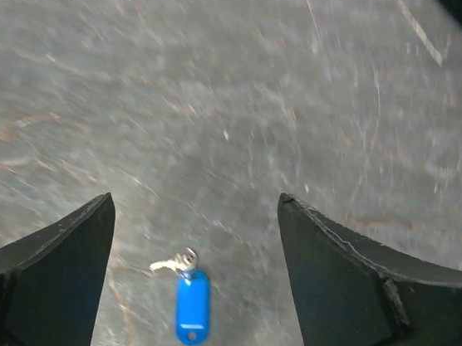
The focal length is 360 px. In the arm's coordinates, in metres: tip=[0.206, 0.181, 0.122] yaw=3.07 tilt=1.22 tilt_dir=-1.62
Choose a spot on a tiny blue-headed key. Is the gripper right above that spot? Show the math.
Tiny blue-headed key: at (194, 285)
Going straight down, the gripper lands at: (206, 236)
Gap right in the image ≈ -0.008 m
Gap up in the image ≈ -0.034 m
Image right, in the arm's axes = (cos(yaw), sin(yaw)) = (cos(3.07), sin(3.07)) = (-0.997, 0.072)
Image up, in the arm's axes = (-sin(yaw), cos(yaw)) = (-0.072, -0.997)
Move = gap right × image right + gap up × image up = -0.008 × (-0.997, 0.072) + (-0.034) × (-0.072, -0.997) = (0.010, 0.033) m
Goal = tip + move = (0.206, 0.181) + (0.010, 0.033) = (0.216, 0.214) m
Length of the move = √(0.010² + 0.033²) = 0.034 m
Lined up (within 0.02 m)? 0.034 ≥ 0.02, so no
